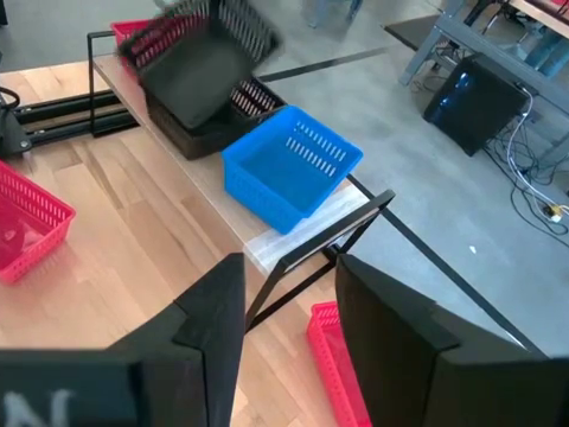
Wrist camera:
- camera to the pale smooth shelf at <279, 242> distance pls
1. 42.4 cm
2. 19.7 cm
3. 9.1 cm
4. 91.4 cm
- 1
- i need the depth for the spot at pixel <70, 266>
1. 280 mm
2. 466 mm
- 2
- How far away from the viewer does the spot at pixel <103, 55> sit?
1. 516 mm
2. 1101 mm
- 1
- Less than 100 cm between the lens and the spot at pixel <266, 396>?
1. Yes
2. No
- 1
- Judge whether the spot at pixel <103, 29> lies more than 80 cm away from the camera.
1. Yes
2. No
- 1
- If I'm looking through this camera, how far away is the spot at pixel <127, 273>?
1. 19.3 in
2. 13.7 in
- 1
